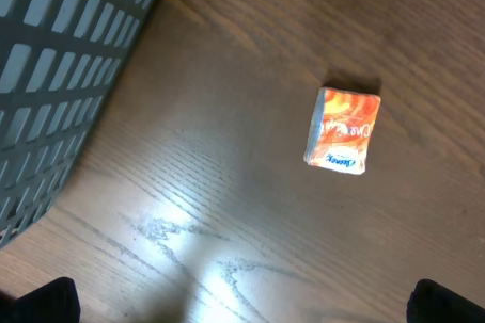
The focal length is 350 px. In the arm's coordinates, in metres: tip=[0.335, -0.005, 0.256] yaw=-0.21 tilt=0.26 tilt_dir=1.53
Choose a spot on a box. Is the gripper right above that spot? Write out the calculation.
Box: pixel (344, 130)
Spot straight below the gripper: (252, 157)
Offset right in the image ≈ 0.085 m
Offset up in the image ≈ 0.030 m
Image right, in the arm's axes = (cos(yaw), sin(yaw)) = (cos(-0.21), sin(-0.21)) = (0.978, -0.208)
Image up, in the arm's axes = (-sin(yaw), cos(yaw)) = (0.208, 0.978)
Move = offset right × image right + offset up × image up = 0.085 × (0.978, -0.208) + 0.030 × (0.208, 0.978) = (0.089, 0.012) m
New position = tip + move = (0.335, -0.005) + (0.089, 0.012) = (0.424, 0.007) m
Distance to move = √(0.089² + 0.012²) = 0.090 m
Lined up (within 0.02 m)? 0.090 ≥ 0.02, so no
